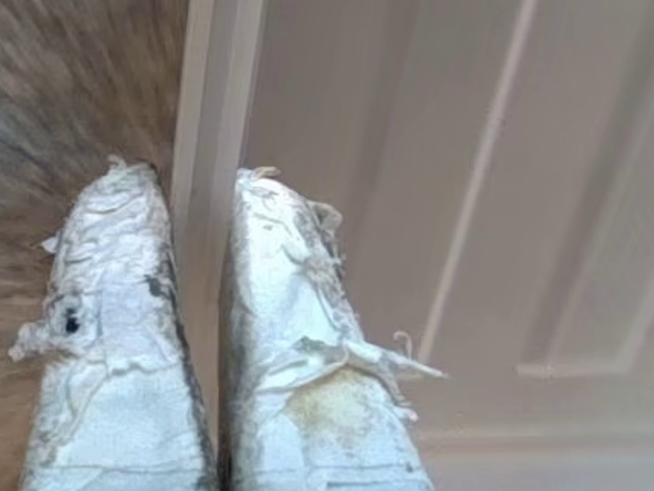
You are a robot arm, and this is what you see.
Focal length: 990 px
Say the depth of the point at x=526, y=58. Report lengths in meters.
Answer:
0.170 m.
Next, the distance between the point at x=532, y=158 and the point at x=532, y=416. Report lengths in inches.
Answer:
2.3 in.
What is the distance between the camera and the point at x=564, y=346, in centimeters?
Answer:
20.1 cm.
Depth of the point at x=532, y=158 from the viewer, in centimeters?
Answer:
18.0 cm.
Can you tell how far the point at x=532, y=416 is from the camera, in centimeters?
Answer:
20.8 cm.
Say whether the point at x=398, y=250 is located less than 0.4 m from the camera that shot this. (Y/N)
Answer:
Y.
